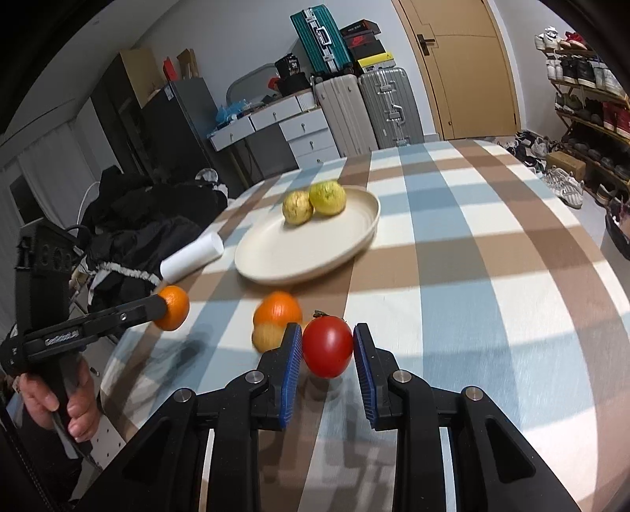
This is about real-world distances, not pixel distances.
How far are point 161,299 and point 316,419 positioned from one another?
14.5 cm

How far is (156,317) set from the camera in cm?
15.0

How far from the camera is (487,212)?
0.735 feet

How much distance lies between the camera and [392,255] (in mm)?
229

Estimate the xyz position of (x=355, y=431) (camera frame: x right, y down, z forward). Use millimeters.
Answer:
(18, 95, 122)

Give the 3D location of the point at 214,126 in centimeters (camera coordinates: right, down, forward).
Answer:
(-103.9, -134.9, 175.7)

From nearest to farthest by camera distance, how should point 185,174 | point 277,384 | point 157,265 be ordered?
point 277,384, point 157,265, point 185,174

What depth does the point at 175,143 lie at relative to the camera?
1.63 meters

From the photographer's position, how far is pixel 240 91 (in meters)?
1.69

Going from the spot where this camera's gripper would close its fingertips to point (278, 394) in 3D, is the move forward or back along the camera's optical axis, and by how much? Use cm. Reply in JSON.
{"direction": "back", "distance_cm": 6.1}

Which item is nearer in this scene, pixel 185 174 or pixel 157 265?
pixel 157 265

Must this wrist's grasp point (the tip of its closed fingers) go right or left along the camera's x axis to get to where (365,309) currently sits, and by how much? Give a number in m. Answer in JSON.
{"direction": "right", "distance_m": 0.031}

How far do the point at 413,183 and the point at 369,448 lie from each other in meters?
0.34

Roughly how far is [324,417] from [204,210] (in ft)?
2.64

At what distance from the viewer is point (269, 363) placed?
0.08 m

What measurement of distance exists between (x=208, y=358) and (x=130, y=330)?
0.27 metres

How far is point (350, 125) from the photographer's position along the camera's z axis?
57.65 inches

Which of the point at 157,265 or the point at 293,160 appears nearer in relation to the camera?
the point at 157,265

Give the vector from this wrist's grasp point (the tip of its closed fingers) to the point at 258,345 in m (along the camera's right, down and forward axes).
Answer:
(-0.047, 0.012, 0.024)

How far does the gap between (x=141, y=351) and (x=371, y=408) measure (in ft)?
1.14

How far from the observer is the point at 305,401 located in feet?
0.49

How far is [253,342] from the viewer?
15.7cm

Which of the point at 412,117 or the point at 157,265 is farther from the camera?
the point at 412,117

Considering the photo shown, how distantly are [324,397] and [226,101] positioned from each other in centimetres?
255.2

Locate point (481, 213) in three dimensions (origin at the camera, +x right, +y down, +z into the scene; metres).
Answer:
(0.176, -0.067, 0.228)

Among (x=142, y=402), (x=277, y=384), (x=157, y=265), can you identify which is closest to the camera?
(x=277, y=384)

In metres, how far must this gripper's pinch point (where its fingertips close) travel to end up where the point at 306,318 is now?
0.08
